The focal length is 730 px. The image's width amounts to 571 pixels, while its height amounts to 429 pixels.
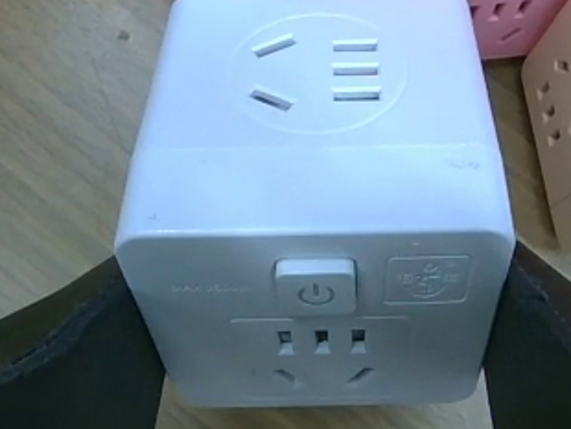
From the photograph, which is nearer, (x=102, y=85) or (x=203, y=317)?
(x=203, y=317)

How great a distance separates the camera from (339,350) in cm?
13.0

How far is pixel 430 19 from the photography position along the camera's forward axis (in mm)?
131

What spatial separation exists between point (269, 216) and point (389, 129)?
0.03 m

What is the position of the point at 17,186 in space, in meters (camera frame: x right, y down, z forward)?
(-0.070, -0.008, 0.199)

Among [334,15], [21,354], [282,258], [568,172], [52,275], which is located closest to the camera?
[21,354]

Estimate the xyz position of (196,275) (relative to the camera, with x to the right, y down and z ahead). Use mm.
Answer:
(-13, 9, 114)

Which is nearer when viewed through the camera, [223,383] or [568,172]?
[223,383]

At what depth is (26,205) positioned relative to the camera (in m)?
0.20

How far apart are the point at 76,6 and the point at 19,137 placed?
0.04 meters

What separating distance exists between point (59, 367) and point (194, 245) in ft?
0.08

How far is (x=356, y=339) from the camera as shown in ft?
0.42

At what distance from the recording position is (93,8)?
0.20m

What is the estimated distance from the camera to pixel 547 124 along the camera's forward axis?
0.603 ft

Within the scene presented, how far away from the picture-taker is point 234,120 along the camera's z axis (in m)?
0.12

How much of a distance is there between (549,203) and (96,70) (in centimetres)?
12.8

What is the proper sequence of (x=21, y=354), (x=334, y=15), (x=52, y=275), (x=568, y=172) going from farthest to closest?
(x=52, y=275), (x=568, y=172), (x=334, y=15), (x=21, y=354)

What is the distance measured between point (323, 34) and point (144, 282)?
0.05m

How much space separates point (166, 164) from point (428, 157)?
0.133ft

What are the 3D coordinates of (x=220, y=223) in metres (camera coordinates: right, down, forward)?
(-0.009, 0.001, 0.107)

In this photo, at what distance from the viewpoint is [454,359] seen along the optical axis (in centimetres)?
13.2

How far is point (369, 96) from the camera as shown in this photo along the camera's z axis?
120 mm

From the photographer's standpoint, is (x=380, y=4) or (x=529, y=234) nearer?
(x=380, y=4)
